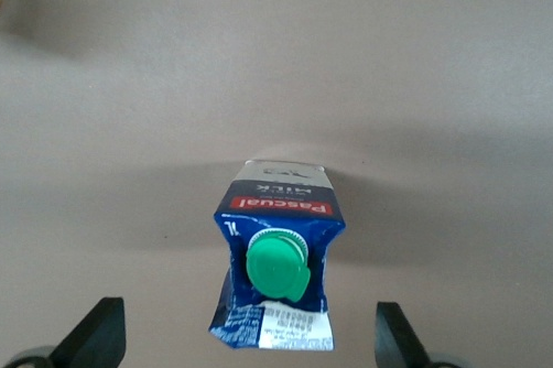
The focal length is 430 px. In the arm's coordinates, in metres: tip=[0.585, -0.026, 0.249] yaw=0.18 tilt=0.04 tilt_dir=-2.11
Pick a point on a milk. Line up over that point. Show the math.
Milk: pixel (281, 253)
Spot straight below the gripper: (259, 278)
Gap right in the picture ≈ 0.011 m
Gap up in the picture ≈ 0.012 m
Picture right, in the arm's axes = (cos(yaw), sin(yaw)) = (cos(0.18), sin(0.18)) = (0.984, 0.179)
Picture up, in the arm's axes = (-sin(yaw), cos(yaw)) = (-0.179, 0.984)
Move = gap right × picture right + gap up × picture up = 0.011 × (0.984, 0.179) + 0.012 × (-0.179, 0.984) = (0.009, 0.014) m
Target = tip + move = (0.585, -0.026) + (0.009, 0.014) = (0.594, -0.012) m
Length of the move = √(0.009² + 0.014²) = 0.017 m
Lined up to begin with (within 0.02 m)? 0.017 < 0.02, so yes
